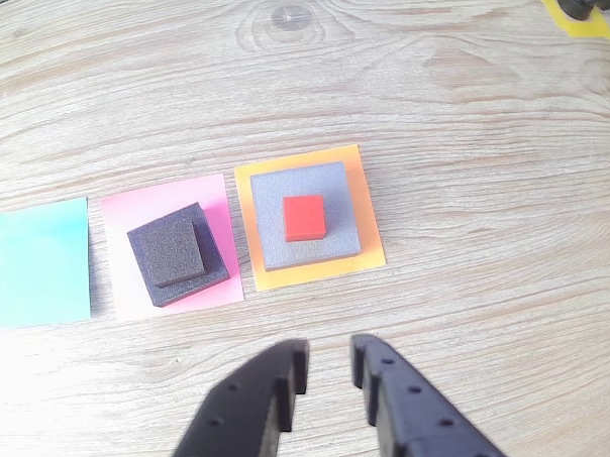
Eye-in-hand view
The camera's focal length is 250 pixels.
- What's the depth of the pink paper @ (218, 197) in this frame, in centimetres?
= 31.8
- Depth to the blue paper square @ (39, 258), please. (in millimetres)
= 300
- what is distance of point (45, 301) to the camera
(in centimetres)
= 29.2
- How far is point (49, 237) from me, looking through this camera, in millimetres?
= 303
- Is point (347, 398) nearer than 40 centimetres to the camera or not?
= yes
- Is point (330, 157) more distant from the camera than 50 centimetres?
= no
